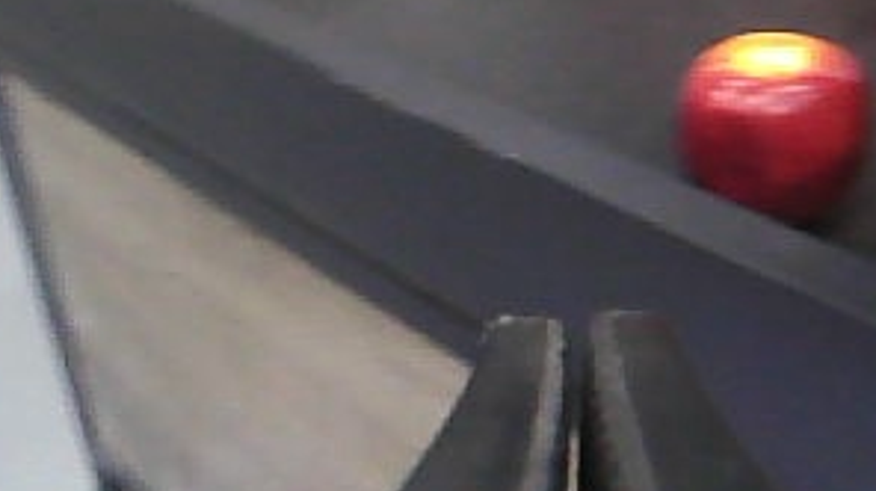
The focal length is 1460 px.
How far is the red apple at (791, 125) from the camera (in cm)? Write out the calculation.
True span: about 7.8 cm
Edges: (681, 89), (866, 150)
Span in the image = sqrt((866 - 681)^2 + (150 - 89)^2) = 195 px
Depth = focal length * true span / span in the image = 1460 * 7.8 / 195 = 58.4 cm
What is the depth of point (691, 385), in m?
0.10
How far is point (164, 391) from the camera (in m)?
1.21
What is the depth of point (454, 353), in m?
0.73
